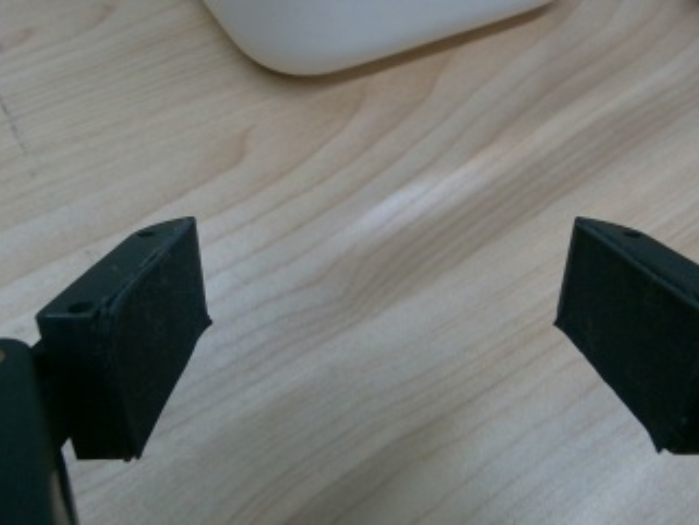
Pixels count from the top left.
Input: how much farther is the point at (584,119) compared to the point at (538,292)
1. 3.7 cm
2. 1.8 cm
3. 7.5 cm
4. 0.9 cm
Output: 1. 3.7 cm
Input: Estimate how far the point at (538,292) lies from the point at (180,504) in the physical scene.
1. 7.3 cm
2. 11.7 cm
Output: 2. 11.7 cm
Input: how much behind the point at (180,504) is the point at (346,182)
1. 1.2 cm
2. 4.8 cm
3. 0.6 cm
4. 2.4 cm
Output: 2. 4.8 cm
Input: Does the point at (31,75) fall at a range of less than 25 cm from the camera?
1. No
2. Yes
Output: 2. Yes
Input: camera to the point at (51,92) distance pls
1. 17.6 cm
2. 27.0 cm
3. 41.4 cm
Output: 1. 17.6 cm
